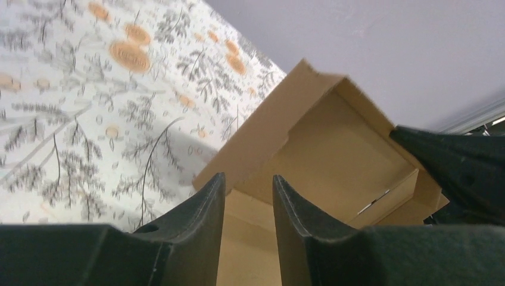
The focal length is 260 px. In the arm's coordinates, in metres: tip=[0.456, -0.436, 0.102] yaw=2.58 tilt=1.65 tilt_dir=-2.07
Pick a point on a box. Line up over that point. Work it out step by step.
Box: at (312, 136)
Spot straight below the gripper: (178, 232)
Error right in the picture ≈ 0.060 m
Error up in the picture ≈ 0.070 m
Picture right, in the arm's axes = (cos(yaw), sin(yaw)) = (cos(2.58), sin(2.58)) = (-0.846, 0.533)
Picture up, in the arm's axes = (-sin(yaw), cos(yaw)) = (-0.533, -0.846)
Move = error right × picture right + error up × picture up = 0.060 × (-0.846, 0.533) + 0.070 × (-0.533, -0.846) = (-0.088, -0.027) m
New position = tip + move = (0.456, -0.436) + (-0.088, -0.027) = (0.368, -0.463) m
Length of the move = √((-0.088)² + (-0.027)²) = 0.092 m
Lined up to begin with (within 0.02 m)? 0.092 ≥ 0.02, so no
